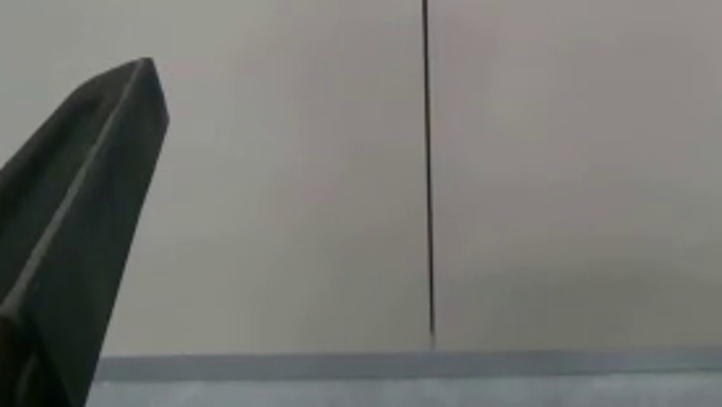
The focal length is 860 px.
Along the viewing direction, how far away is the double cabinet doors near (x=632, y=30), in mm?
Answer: Roughly 477 mm
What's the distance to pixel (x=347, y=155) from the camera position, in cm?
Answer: Roughly 54.7 cm
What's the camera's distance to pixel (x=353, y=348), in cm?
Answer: Roughly 68.2 cm
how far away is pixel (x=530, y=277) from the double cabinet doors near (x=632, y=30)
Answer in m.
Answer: Roughly 0.214 m
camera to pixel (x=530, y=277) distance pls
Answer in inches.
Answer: Roughly 24.6 in
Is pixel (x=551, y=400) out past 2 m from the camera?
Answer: No
